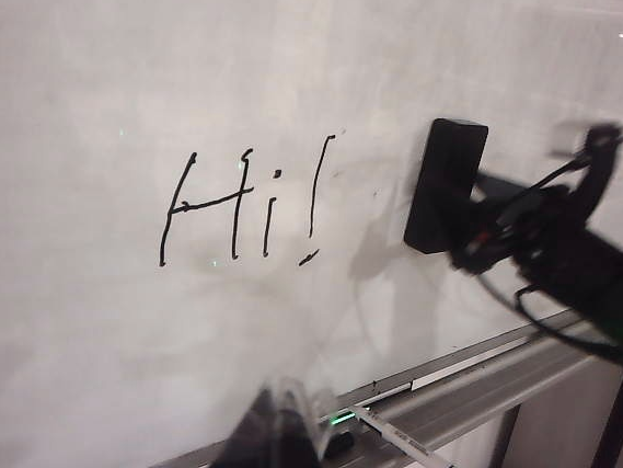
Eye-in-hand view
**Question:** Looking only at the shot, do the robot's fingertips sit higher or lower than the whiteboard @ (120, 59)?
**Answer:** lower

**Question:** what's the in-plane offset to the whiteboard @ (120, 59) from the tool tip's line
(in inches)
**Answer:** left 4 in and up 1 in

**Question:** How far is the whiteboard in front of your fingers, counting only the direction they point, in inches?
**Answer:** about 9 in

